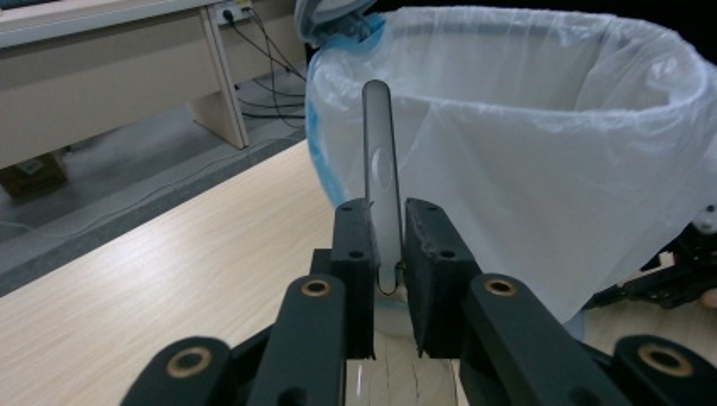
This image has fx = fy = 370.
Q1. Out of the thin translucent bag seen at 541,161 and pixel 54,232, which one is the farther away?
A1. pixel 54,232

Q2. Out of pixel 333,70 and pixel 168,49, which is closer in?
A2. pixel 333,70

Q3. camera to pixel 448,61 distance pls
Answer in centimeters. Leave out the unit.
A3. 32.8

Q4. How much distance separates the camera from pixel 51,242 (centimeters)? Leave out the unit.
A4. 140.5

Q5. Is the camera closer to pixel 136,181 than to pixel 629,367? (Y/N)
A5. N

